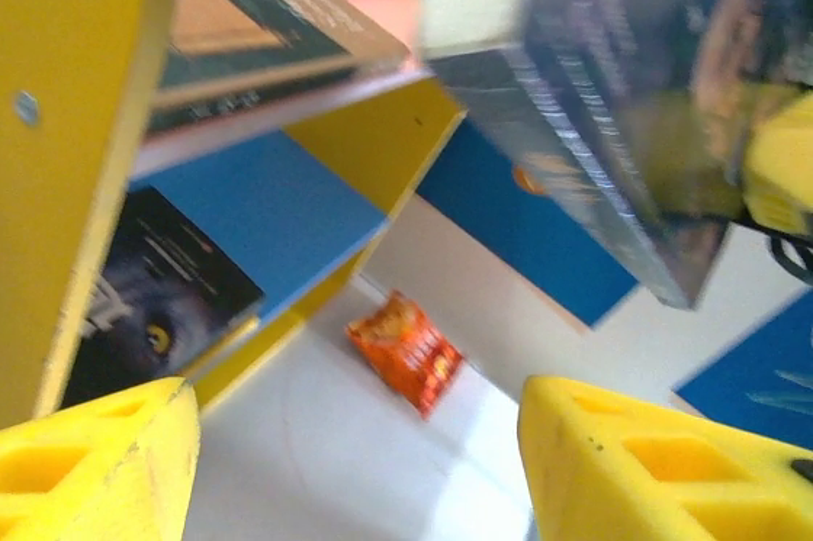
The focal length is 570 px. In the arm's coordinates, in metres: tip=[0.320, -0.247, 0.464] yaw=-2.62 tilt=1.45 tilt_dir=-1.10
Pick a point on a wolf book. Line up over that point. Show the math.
Wolf book: pixel (160, 318)
Going straight down, the gripper lands: below the image
Error right in the image ~ -0.036 m
Error up in the image ~ 0.230 m
Image right, in the arm's axes = (cos(yaw), sin(yaw)) = (cos(-2.62), sin(-2.62)) = (-0.867, -0.498)
Image up, in the arm's axes = (-sin(yaw), cos(yaw)) = (0.498, -0.867)
Move = error right * image right + error up * image up = -0.036 * (-0.867, -0.498) + 0.230 * (0.498, -0.867) = (0.146, -0.181) m
Target = tip + move = (0.320, -0.247) + (0.146, -0.181) = (0.466, -0.428) m
Length of the move = sqrt(0.146**2 + (-0.181)**2) = 0.233 m
Already lined up (within 0.02 m)? 0.233 >= 0.02, so no
